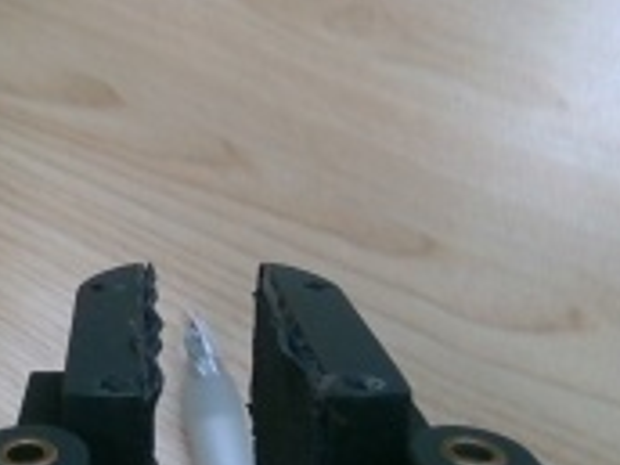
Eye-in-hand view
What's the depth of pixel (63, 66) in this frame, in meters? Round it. 0.20 m.
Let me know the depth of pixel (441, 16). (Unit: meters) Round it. Pixel (441, 16) sits about 0.23 m away.
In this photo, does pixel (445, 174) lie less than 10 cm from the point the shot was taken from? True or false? false
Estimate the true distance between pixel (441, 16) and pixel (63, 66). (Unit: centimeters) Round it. They're about 10 cm apart.
